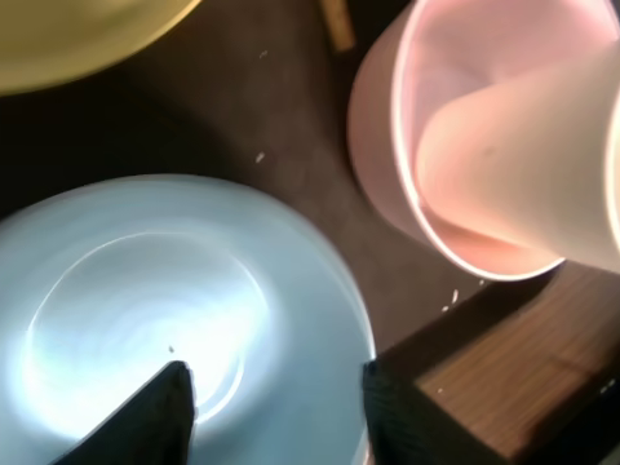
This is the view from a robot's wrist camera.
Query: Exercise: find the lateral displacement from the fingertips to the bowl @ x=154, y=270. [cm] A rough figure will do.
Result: 4 centimetres left, roughly.
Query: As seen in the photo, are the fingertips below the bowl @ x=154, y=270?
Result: Yes.
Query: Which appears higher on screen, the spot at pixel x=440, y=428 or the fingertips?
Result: In the picture, the fingertips appear higher than the spot at pixel x=440, y=428.
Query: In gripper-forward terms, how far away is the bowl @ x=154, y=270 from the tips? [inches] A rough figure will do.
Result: 2 inches ahead.
